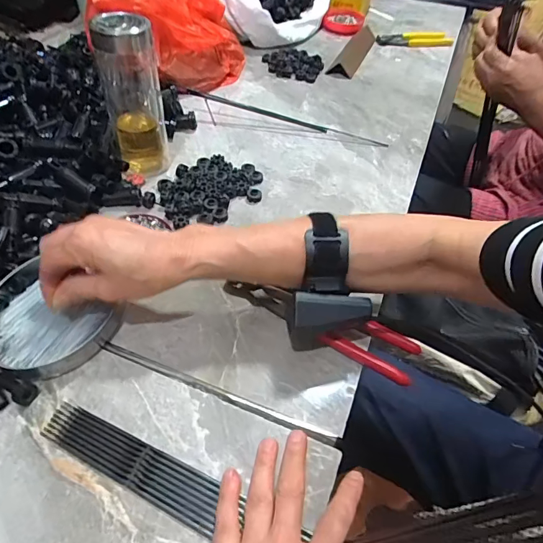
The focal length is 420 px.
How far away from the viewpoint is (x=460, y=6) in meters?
1.055

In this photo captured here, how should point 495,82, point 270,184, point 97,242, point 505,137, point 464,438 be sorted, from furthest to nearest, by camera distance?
point 505,137, point 495,82, point 270,184, point 464,438, point 97,242

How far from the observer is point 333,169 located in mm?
585

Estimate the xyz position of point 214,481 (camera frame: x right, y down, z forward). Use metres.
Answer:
(-0.042, 0.157, 0.316)

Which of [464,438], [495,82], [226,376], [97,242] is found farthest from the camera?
[495,82]

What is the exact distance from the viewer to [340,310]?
0.352m

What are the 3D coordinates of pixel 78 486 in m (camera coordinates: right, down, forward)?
(-0.140, 0.156, 0.307)

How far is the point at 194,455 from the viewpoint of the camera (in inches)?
12.90

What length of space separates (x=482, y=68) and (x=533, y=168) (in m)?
0.222

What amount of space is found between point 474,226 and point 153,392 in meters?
0.297

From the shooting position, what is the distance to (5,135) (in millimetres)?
531

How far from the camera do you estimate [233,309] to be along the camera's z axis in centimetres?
42.1

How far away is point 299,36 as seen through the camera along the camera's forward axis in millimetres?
850

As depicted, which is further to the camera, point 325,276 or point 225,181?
point 225,181

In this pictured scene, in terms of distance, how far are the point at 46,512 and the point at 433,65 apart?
89.0 centimetres

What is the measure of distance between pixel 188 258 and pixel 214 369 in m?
0.106

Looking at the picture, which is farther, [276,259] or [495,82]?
[495,82]

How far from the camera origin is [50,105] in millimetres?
577

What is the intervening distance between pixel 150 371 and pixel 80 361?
0.202 feet

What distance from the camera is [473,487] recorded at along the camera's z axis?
45.9 centimetres

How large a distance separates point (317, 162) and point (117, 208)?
27.3 centimetres

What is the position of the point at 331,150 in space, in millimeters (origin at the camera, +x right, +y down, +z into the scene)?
(87, -176, 617)
